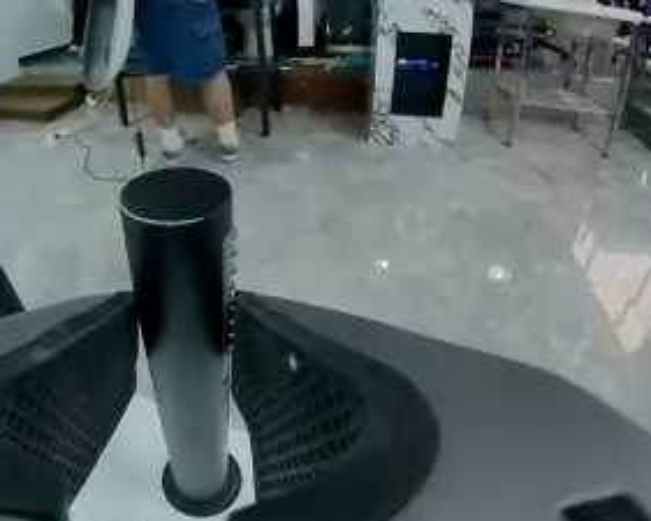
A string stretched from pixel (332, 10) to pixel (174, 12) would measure 1.41 m.
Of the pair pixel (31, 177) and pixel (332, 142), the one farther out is pixel (332, 142).
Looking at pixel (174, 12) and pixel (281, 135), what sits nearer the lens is pixel (174, 12).
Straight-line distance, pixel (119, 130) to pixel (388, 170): 1.57 m.
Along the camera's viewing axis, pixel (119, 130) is 1.78 m out.
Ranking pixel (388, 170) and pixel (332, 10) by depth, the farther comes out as pixel (332, 10).
